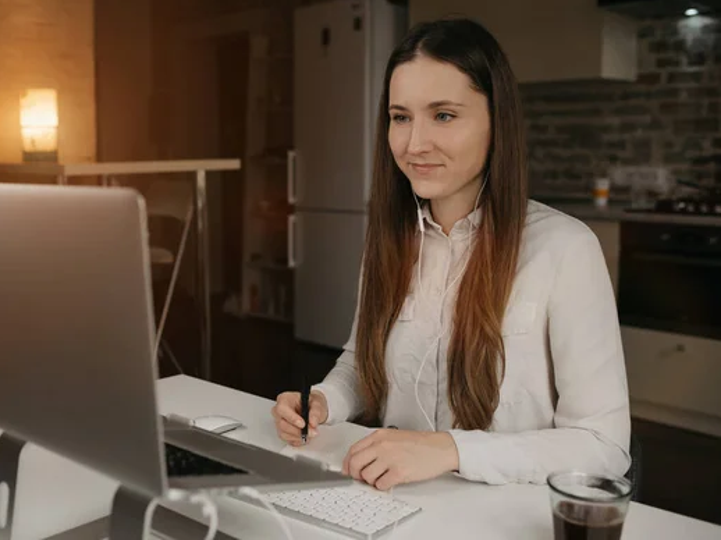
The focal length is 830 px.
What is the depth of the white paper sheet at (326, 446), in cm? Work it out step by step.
Edges: (280, 452), (372, 430)
True span ≈ 14.8 cm
Apparent span = sqrt((372 - 280)^2 + (452 - 430)^2) = 95 px
Depth = focal length * true span / apparent span = 830 * 14.8 / 95 = 129.3 cm
